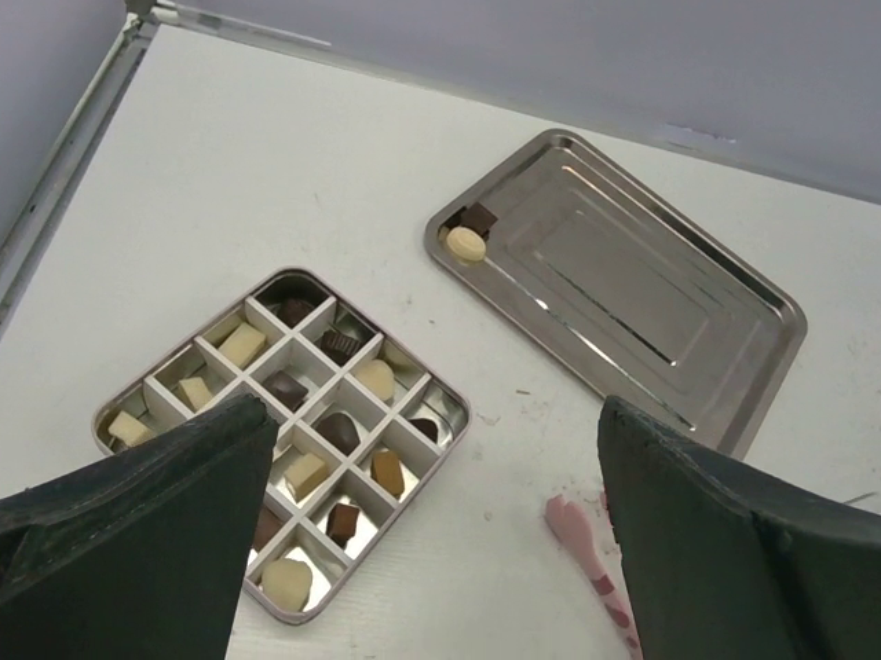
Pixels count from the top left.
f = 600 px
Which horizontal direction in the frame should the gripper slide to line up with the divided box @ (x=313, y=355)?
left
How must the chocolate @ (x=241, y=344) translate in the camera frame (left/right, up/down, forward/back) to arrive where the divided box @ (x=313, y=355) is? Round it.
2 inches to the right, then 0 inches down, then 0 inches back
